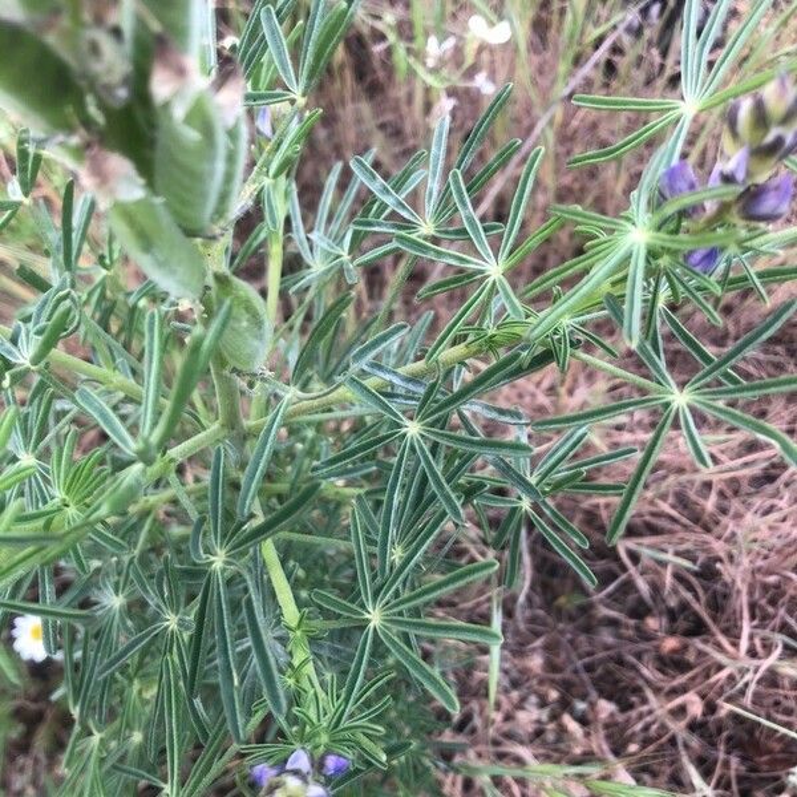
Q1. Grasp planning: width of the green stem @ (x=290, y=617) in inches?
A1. 0.2

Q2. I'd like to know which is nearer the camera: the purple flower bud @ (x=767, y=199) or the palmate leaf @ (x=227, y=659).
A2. purple flower bud

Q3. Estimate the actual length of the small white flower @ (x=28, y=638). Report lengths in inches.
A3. 0.7

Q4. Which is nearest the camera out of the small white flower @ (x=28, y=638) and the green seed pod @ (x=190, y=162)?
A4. green seed pod

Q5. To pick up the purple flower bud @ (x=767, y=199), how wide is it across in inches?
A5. 0.3

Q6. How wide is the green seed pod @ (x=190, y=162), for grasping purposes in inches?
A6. 0.5

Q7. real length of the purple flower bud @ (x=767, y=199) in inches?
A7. 0.5

